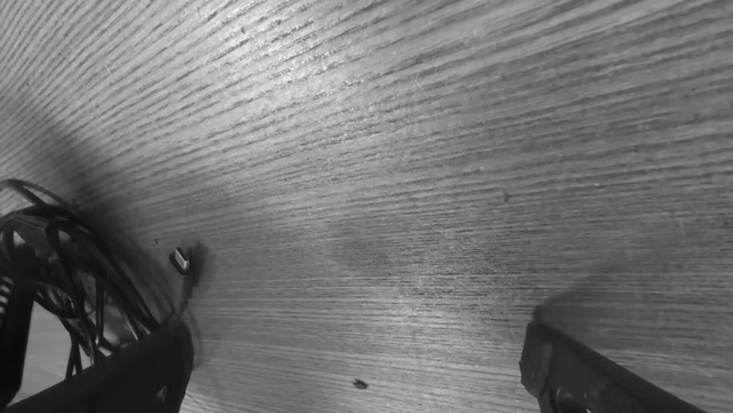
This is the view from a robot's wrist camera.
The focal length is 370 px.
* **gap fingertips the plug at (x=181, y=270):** 10 centimeters.
